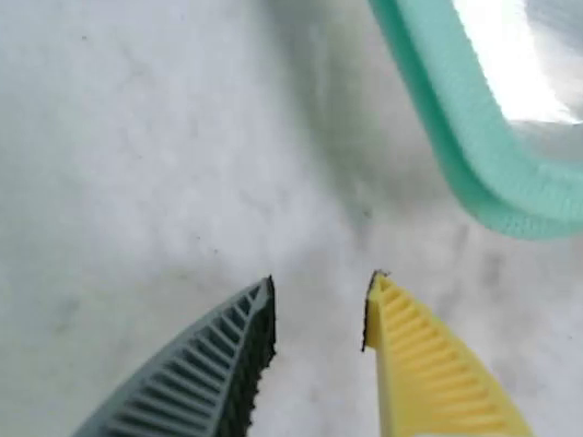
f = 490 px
The depth at the surface at (255, 8) is 14.7 centimetres.
The depth at the surface at (284, 295) is 14.4 centimetres.
The depth at the surface at (66, 39) is 15.6 centimetres.
The depth at the surface at (165, 264) is 14.9 centimetres.
The depth at the surface at (288, 400) is 14.3 centimetres.
